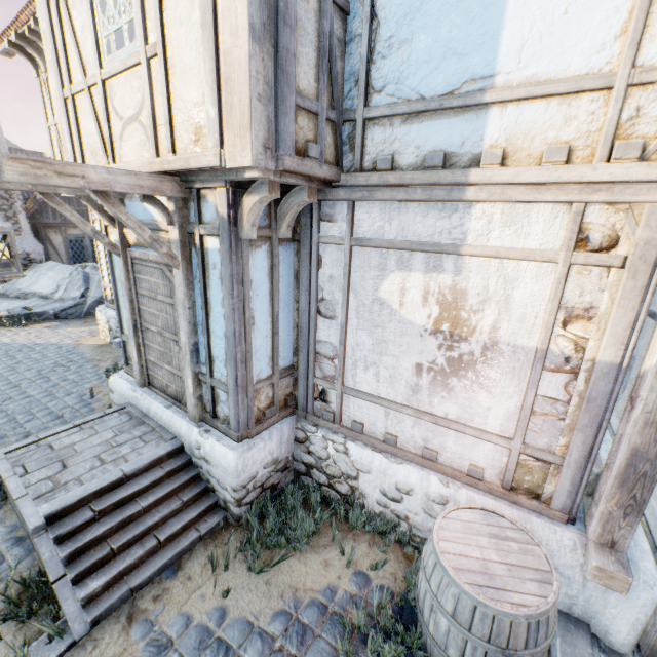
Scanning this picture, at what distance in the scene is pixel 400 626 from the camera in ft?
9.77

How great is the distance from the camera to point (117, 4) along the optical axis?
127 inches

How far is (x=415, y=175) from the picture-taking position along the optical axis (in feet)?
10.0

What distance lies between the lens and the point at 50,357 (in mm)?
8398

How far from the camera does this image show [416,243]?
3215mm

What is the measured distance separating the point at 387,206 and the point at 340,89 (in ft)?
3.98

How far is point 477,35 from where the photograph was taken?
2.61 m

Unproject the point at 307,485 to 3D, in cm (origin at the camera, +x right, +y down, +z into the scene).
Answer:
(-29, 216, 453)

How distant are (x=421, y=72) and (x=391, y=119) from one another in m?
0.41

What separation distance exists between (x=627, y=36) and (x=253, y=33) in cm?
255

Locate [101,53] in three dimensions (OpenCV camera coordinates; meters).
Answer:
(-2.48, -3.00, 3.59)

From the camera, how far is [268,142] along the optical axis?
271 centimetres

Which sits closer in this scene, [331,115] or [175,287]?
[331,115]

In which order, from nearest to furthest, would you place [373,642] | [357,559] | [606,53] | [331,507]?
1. [606,53]
2. [373,642]
3. [357,559]
4. [331,507]

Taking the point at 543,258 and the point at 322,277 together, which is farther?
the point at 322,277

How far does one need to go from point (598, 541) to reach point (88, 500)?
496 centimetres

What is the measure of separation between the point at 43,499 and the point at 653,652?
5874 mm

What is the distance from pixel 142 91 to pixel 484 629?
5.49 meters

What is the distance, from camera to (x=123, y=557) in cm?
335

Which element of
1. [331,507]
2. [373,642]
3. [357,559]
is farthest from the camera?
[331,507]

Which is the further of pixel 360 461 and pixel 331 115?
pixel 360 461

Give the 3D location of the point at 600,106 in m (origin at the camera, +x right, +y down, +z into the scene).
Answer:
(1.94, -1.59, 2.35)

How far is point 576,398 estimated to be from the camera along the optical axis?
283cm
